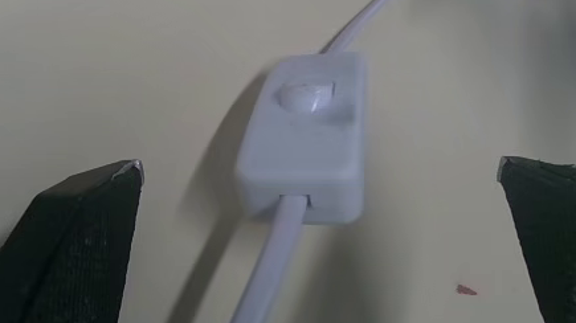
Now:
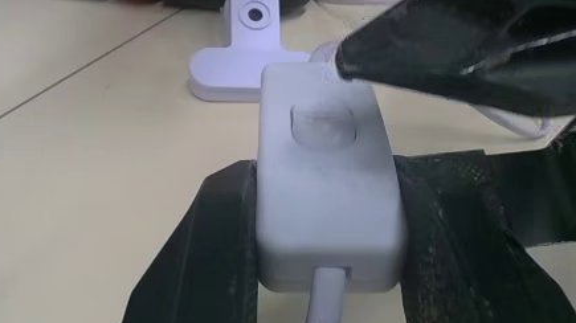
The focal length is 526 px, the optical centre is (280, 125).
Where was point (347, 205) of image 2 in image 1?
moved
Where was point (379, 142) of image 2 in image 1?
moved
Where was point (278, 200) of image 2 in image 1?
moved
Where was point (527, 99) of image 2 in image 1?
on the gripper
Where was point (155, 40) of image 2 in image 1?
out of view
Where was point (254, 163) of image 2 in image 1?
on the gripper
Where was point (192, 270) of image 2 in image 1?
on the gripper
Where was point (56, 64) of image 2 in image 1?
out of view
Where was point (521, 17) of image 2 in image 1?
on the gripper
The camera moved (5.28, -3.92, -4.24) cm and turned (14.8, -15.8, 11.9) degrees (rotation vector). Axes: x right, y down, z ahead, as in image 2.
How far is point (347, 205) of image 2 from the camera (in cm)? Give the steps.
Same point in image 1: it moved, so can't triangulate
Depth: about 8.0 cm
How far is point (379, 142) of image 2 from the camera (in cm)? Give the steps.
Same point in image 1: it moved, so can't triangulate
Depth: about 9.0 cm
